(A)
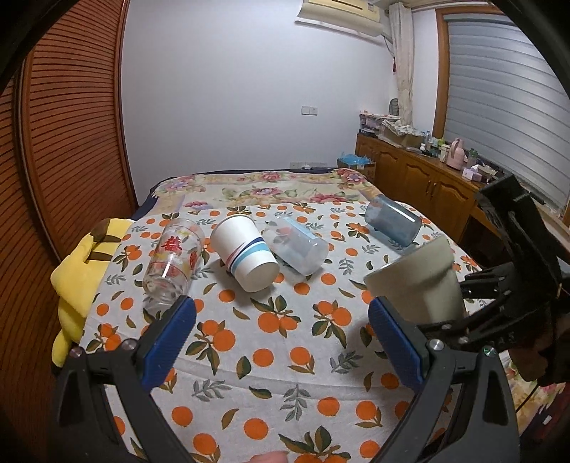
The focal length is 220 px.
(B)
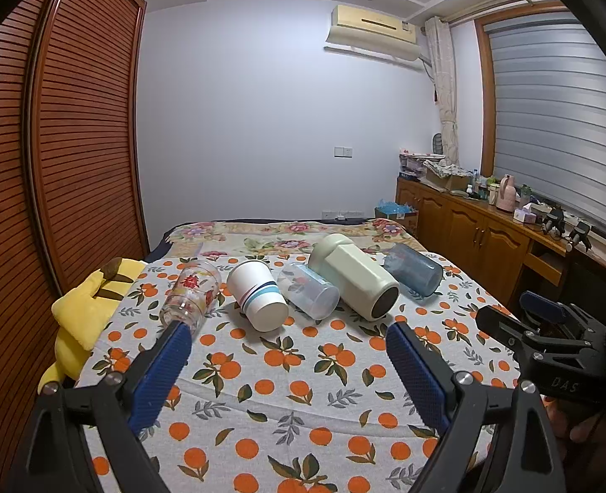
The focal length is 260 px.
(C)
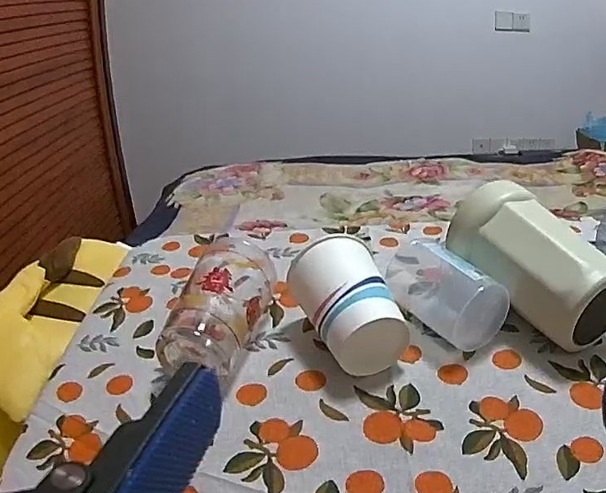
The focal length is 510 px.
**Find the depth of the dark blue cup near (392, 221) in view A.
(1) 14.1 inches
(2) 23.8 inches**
1

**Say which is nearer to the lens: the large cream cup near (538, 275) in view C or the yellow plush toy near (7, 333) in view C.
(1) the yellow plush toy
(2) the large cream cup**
2

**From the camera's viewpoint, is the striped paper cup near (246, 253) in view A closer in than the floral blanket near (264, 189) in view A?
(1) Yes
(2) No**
1

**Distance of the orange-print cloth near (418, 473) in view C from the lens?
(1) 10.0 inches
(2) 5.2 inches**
1

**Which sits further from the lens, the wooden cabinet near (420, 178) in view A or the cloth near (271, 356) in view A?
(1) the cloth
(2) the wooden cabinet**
2

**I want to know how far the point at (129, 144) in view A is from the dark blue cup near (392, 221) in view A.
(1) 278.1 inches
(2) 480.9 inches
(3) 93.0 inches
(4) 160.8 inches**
3

